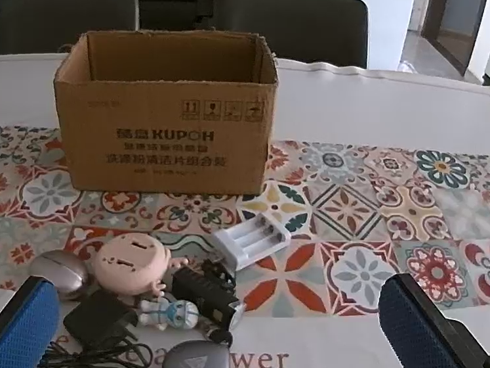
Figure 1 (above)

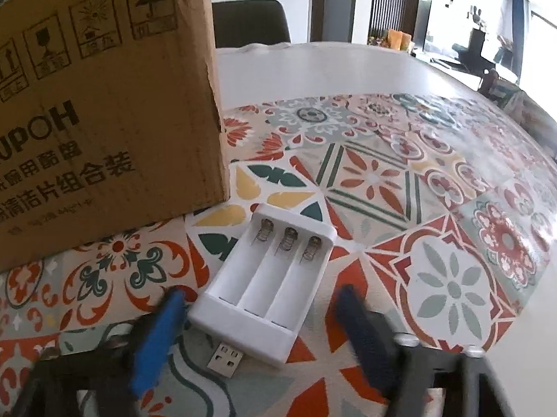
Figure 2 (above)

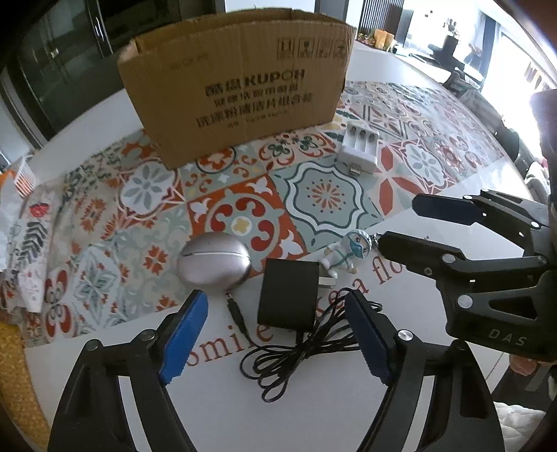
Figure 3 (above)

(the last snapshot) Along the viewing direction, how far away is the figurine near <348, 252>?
approximately 169 mm
